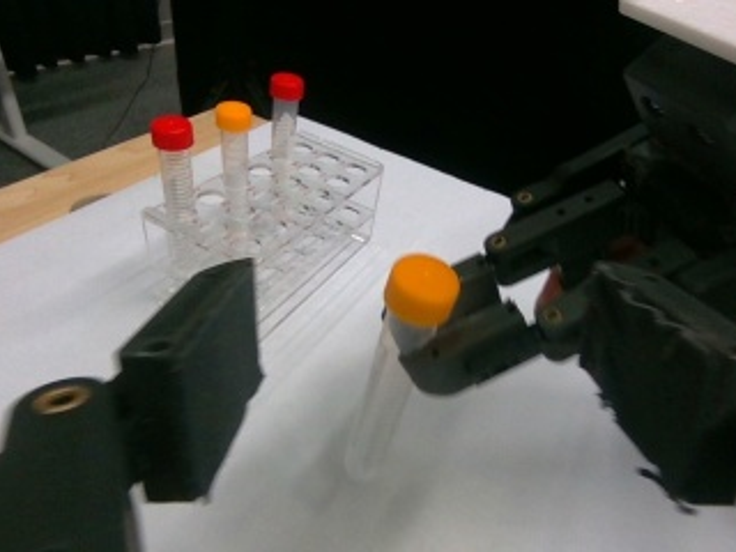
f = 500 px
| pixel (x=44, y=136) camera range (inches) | 64 |
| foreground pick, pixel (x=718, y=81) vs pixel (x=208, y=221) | pixel (x=718, y=81) |
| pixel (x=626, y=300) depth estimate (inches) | 3 |
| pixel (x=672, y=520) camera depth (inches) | 10 |
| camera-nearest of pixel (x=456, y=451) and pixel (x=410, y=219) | pixel (x=456, y=451) |
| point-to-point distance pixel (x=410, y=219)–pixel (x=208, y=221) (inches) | 8 |
